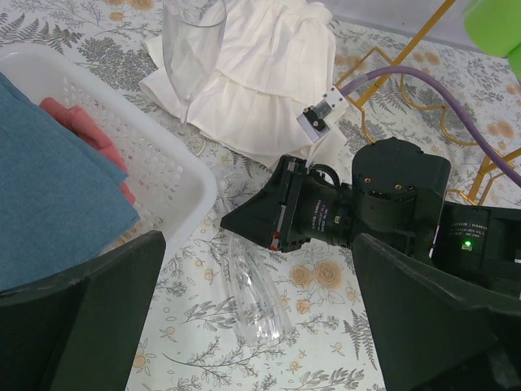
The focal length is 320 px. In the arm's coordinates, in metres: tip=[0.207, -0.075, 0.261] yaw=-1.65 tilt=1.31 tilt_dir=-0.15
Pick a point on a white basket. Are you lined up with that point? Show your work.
White basket: pixel (172, 186)
Spot straight below the gripper: (198, 301)
Offset right in the image ≈ -0.044 m
Offset up in the image ≈ 0.112 m
Image right, in the arm's axes = (cos(yaw), sin(yaw)) = (cos(-1.65), sin(-1.65)) = (-0.079, -0.997)
Image up, in the arm's axes = (-sin(yaw), cos(yaw)) = (0.997, -0.079)
Move = offset right × image right + offset up × image up = -0.044 × (-0.079, -0.997) + 0.112 × (0.997, -0.079) = (0.115, 0.035) m
Target = tip + move = (0.207, -0.075) + (0.115, 0.035) = (0.322, -0.040) m
Distance to move = √(0.115² + 0.035²) = 0.120 m
Lined up (within 0.02 m)? 0.120 ≥ 0.02, so no
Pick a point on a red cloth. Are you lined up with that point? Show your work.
Red cloth: pixel (75, 118)
Spot straight below the gripper: (198, 301)
Offset right in the image ≈ -0.153 m
Offset up in the image ≈ 0.171 m
Image right, in the arm's axes = (cos(yaw), sin(yaw)) = (cos(-1.65), sin(-1.65)) = (-0.079, -0.997)
Image up, in the arm's axes = (-sin(yaw), cos(yaw)) = (0.997, -0.079)
Move = offset right × image right + offset up × image up = -0.153 × (-0.079, -0.997) + 0.171 × (0.997, -0.079) = (0.183, 0.139) m
Target = tip + move = (0.207, -0.075) + (0.183, 0.139) = (0.390, 0.064) m
Distance to move = √(0.183² + 0.139²) = 0.230 m
Lined up (within 0.02 m)? 0.230 ≥ 0.02, so no
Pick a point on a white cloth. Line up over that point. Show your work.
White cloth: pixel (273, 69)
Spot straight below the gripper: (198, 301)
Offset right in the image ≈ 0.078 m
Offset up in the image ≈ 0.331 m
Image right, in the arm's axes = (cos(yaw), sin(yaw)) = (cos(-1.65), sin(-1.65)) = (-0.079, -0.997)
Image up, in the arm's axes = (-sin(yaw), cos(yaw)) = (0.997, -0.079)
Move = offset right × image right + offset up × image up = 0.078 × (-0.079, -0.997) + 0.331 × (0.997, -0.079) = (0.324, -0.104) m
Target = tip + move = (0.207, -0.075) + (0.324, -0.104) = (0.531, -0.179) m
Distance to move = √(0.324² + (-0.104)²) = 0.340 m
Lined up already (within 0.02 m)? 0.340 ≥ 0.02, so no
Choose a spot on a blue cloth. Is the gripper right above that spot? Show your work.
Blue cloth: pixel (66, 208)
Spot straight below the gripper: (198, 301)
Offset right in the image ≈ -0.136 m
Offset up in the image ≈ 0.067 m
Image right, in the arm's axes = (cos(yaw), sin(yaw)) = (cos(-1.65), sin(-1.65)) = (-0.079, -0.997)
Image up, in the arm's axes = (-sin(yaw), cos(yaw)) = (0.997, -0.079)
Move = offset right × image right + offset up × image up = -0.136 × (-0.079, -0.997) + 0.067 × (0.997, -0.079) = (0.078, 0.130) m
Target = tip + move = (0.207, -0.075) + (0.078, 0.130) = (0.285, 0.055) m
Distance to move = √(0.078² + 0.130²) = 0.152 m
Lined up (within 0.02 m)? 0.152 ≥ 0.02, so no
